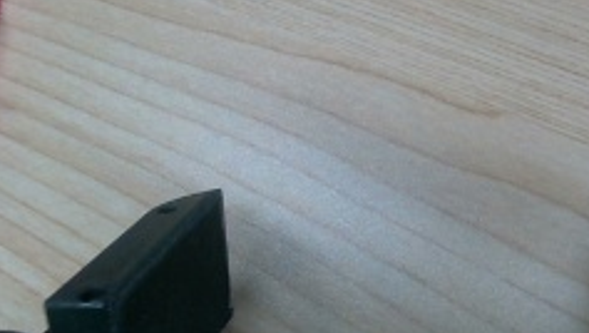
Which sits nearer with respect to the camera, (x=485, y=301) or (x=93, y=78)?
(x=485, y=301)

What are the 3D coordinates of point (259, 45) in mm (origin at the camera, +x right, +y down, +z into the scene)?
(-8, -29, 137)

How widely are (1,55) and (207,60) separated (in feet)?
0.17

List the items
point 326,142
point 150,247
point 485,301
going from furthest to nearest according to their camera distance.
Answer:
point 326,142 > point 485,301 > point 150,247

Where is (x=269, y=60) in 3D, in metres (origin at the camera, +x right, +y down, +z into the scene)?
(-0.005, -0.025, 0.134)

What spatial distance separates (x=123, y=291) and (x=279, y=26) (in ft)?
0.30

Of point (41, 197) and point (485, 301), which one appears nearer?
point (485, 301)

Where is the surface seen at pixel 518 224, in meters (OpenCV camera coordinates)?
(0.045, 0.012, 0.103)

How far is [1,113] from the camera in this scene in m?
0.14

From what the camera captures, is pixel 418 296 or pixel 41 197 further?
pixel 41 197

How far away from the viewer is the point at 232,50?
0.14m

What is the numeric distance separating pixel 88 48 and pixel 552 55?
113mm

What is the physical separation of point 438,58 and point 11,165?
3.89 inches

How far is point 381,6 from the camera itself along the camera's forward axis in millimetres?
139

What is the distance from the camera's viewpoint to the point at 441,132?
11.7 cm

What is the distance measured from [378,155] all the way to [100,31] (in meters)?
0.08

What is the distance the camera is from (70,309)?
0.206 feet

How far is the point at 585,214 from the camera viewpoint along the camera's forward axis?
102 millimetres

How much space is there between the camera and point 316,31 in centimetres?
13.7

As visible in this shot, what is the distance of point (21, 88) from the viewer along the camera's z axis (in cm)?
14.0

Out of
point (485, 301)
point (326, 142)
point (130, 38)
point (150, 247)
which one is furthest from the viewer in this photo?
point (130, 38)

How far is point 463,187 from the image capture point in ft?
0.36
